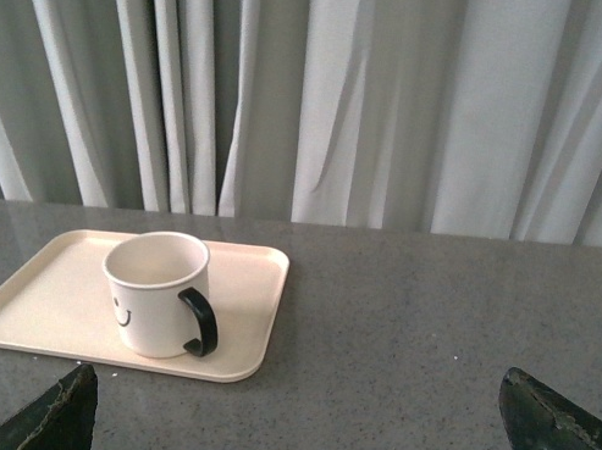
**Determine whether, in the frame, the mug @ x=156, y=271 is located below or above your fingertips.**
Above.

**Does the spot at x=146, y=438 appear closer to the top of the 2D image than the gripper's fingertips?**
No.

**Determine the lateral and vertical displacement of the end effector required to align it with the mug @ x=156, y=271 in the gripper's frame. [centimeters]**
Left 11.0 cm / down 17.0 cm.

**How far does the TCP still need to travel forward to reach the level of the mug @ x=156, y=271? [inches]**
Roughly 13.3 in.

